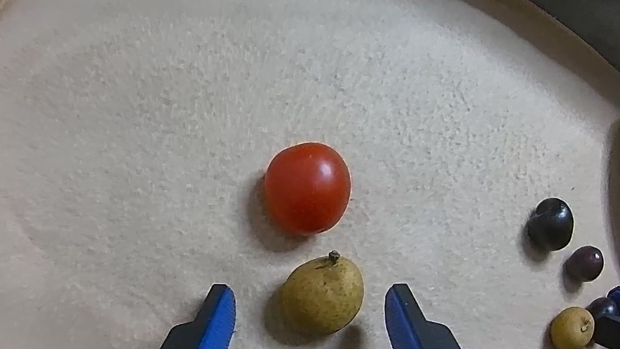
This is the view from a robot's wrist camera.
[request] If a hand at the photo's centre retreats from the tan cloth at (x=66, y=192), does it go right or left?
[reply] right
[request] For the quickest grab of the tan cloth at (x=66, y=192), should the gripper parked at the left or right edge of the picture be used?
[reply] left
